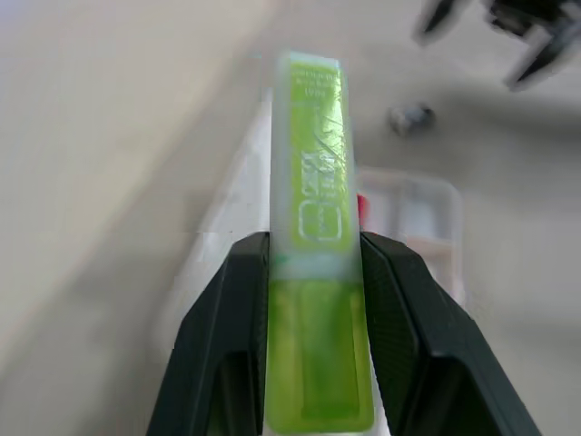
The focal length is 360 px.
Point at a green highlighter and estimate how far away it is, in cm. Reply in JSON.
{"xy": [313, 237], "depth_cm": 9.1}
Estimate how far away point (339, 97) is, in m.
0.113
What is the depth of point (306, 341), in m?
0.080
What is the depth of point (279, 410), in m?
0.077
